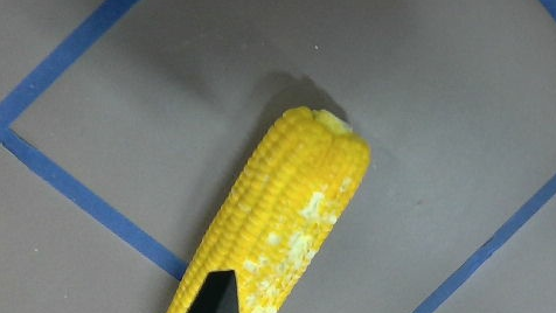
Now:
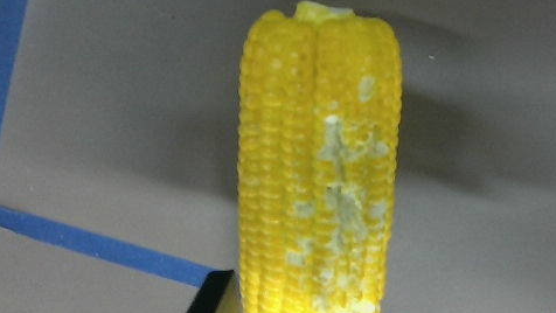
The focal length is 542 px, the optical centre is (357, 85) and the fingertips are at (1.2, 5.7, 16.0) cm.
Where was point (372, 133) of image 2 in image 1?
[334, 210]
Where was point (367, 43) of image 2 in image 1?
[357, 158]
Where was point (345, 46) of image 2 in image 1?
[346, 155]
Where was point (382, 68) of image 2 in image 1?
[357, 174]
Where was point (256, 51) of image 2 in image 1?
[289, 132]
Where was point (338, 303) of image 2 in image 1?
[261, 303]
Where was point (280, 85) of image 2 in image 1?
[298, 162]
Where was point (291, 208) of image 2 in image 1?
[265, 236]
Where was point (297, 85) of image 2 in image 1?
[309, 167]
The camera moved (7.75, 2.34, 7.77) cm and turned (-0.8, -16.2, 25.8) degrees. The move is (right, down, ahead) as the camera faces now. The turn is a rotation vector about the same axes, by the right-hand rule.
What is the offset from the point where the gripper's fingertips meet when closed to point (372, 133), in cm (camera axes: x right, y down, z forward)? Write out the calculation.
In image 1: (334, 210)
Lens distortion: small
With the camera's turn undone = (334, 210) rotated by (0.8, 16.2, -25.8) degrees = (543, 170)
Parallax in x = 543 - 372 = 171 px
Pixels from centre = 543 - 357 = 186 px
Depth = (focal length · move right - pixels from centre · move ahead) / parallax = (542 · 7.75 - 186 · 7.77) / 171 = (4200.5 - 1445.22) / 171 = 2755.28 / 171 = 16.1 cm
Right of the camera = (x - centre x) · depth / focal length = (372 - 357) · 16.1 / 542 = 0.4 cm
Down from the camera = (y - centre y) · depth / focal length = (133 - 85) · 16.1 / 542 = 1.4 cm
Offset = (right, down, depth) - fingertips = (0.4, 1.4, 16.1) - (1.2, 5.7, 16.0) = (-0.8, -4.3, 0.1) cm
Would the fingertips close on that exact spot? no
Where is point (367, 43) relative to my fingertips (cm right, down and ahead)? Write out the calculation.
In image 1: (357, 158)
Lens distortion: small
With the camera's turn undone = (357, 158) rotated by (0.8, 16.2, -25.8) degrees = (541, 111)
Parallax in x = 541 - 367 = 174 px
Pixels from centre = 541 - 357 = 184 px
Depth = (focal length · move right - pixels from centre · move ahead) / parallax = (542 · 7.75 - 184 · 7.77) / 174 = (4200.5 - 1429.68) / 174 = 2770.82 / 174 = 15.9 cm
Right of the camera = (x - centre x) · depth / focal length = (367 - 357) · 15.9 / 542 = 0.3 cm
Down from the camera = (y - centre y) · depth / focal length = (43 - 85) · 15.9 / 542 = -1.2 cm
Offset = (right, down, depth) - fingertips = (0.3, -1.2, 15.9) - (1.2, 5.7, 16.0) = (-0.9, -6.9, -0.1) cm
Would the fingertips close on that exact spot? no
